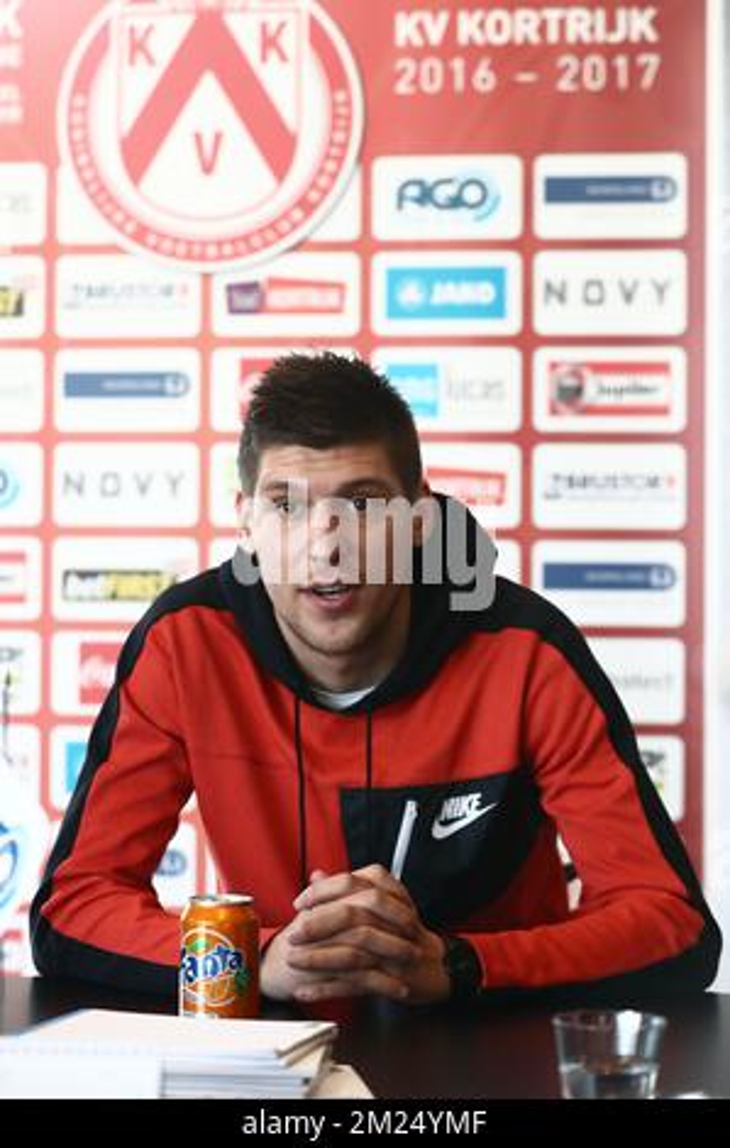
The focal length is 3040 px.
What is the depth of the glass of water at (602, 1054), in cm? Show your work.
Opposite edges: (552, 1025), (667, 1025)
Real size ≈ 8.7 cm
Size in the image = 667 - 552 = 115 px
Distance = focal length × real size / size in the image = 3040 × 8.7 / 115 = 230.0 cm
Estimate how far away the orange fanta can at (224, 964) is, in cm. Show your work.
Opposite edges: (221, 893), (219, 1018)
Real size ≈ 10.7 cm
Size in the image = √((221 - 219)² + (1018 - 893)²) = 125 px
Distance = focal length × real size / size in the image = 3040 × 10.7 / 125 = 260.2 cm
